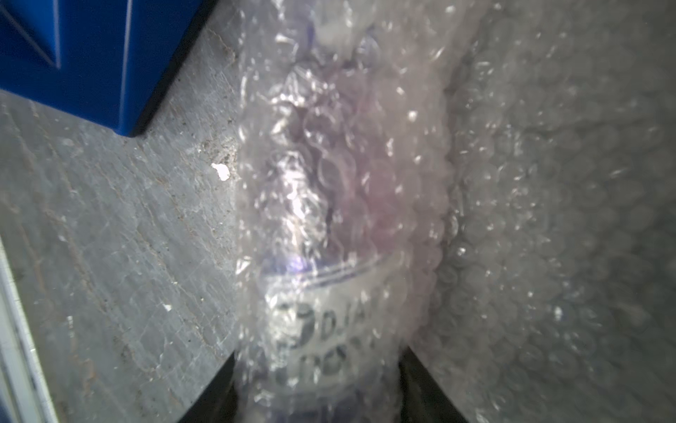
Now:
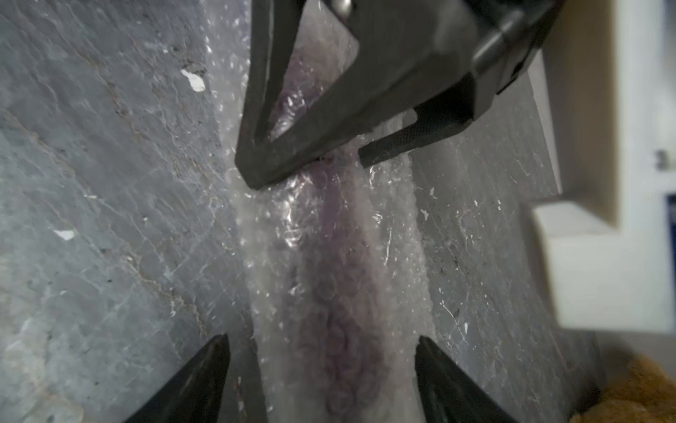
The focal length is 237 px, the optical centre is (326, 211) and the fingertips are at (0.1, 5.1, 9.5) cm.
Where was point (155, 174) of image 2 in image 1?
[204, 263]
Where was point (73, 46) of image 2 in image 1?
[154, 174]
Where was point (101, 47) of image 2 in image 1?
[165, 168]
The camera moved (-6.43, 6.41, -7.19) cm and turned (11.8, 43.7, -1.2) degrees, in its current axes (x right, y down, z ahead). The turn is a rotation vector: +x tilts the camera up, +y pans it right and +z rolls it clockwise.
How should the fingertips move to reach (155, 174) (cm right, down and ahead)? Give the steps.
Same point in image 1: (204, 263)
Lens distortion: small
With the camera's turn undone = (204, 263) rotated by (-11.8, -43.7, 1.2) degrees = (-476, 475)
Parallax in x = -476 - 155 = -631 px
Pixels from centre = -476 - 326 = -802 px
Depth = (focal length * move right - pixels from centre * move ahead) / parallax = (237 * (-6.43) - (-802) * (-7.19)) / (-631) = (-1523.91 - 5766.38) / (-631) = -7290.29 / (-631) = 11.6 cm
Right of the camera = (x - centre x) * depth / focal length = (155 - 326) * 11.6 / 237 = -8.4 cm
Down from the camera = (y - centre y) * depth / focal length = (174 - 211) * 11.6 / 237 = -1.8 cm
From the fingertips = (right, down, depth) - fingertips = (-8.4, -1.8, 11.6) - (0.1, 5.1, 9.5) = (-8.5, -6.9, 2.1) cm
If I closed now, would that point be between the fingertips? no
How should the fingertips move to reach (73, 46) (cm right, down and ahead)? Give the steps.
Same point in image 1: (154, 174)
Lens distortion: small
With the camera's turn undone = (154, 174) rotated by (-11.8, -43.7, 1.2) degrees = (-892, 168)
Parallax in x = -892 - 73 = -965 px
Pixels from centre = -892 - 326 = -1218 px
Depth = (focal length * move right - pixels from centre * move ahead) / parallax = (237 * (-6.43) - (-1218) * (-7.19)) / (-965) = (-1523.91 - 8757.42) / (-965) = -10281.33 / (-965) = 10.7 cm
Right of the camera ~ -11.4 cm
Down from the camera ~ -7.0 cm
From the fingertips = (right, down, depth) - fingertips = (-11.4, -7.0, 10.7) - (0.1, 5.1, 9.5) = (-11.5, -12.1, 1.2) cm
If I closed now, would that point be between the fingertips? no
